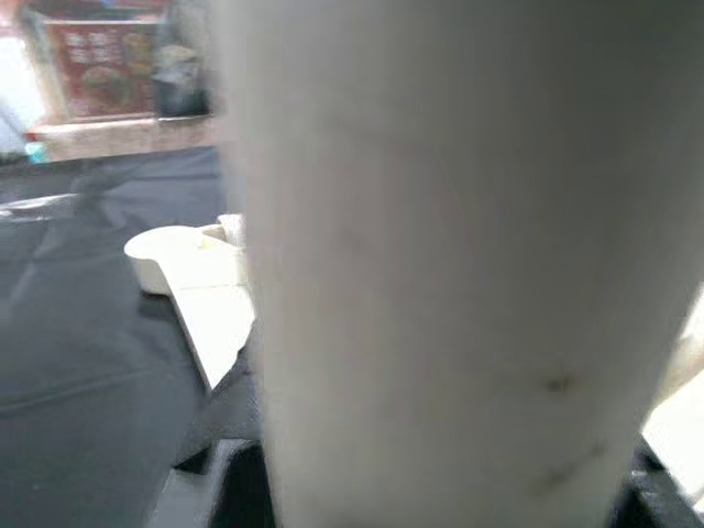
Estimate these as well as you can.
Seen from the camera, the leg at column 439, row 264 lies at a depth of 4.3 centimeters.
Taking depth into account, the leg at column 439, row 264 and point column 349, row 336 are 1.3 centimeters apart.
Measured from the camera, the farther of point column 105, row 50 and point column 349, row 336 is point column 105, row 50.
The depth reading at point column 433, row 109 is 3.9 centimeters.
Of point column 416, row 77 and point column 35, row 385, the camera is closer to point column 416, row 77.
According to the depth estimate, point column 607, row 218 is 4.1 centimeters from the camera.
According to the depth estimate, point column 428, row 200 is 4.1 centimeters from the camera.
